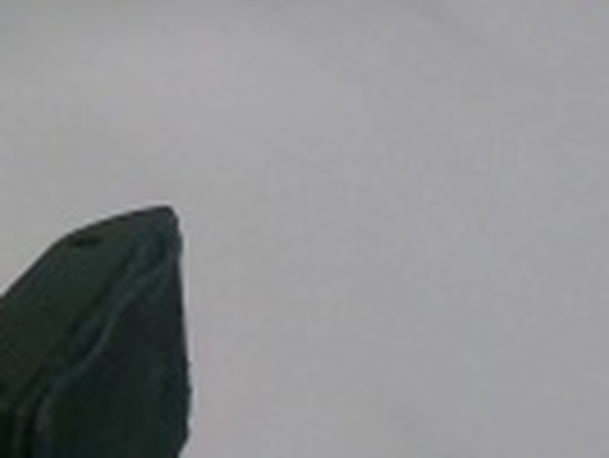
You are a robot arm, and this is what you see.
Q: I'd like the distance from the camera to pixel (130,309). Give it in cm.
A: Estimated at 8.4 cm.
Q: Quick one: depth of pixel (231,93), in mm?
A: 310 mm, roughly.
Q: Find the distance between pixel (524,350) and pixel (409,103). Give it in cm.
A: I'd say 11.1 cm.
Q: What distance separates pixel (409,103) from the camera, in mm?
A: 329 mm.
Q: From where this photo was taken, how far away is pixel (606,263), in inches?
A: Depth: 11.1 in.
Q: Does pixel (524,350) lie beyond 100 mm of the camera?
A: Yes
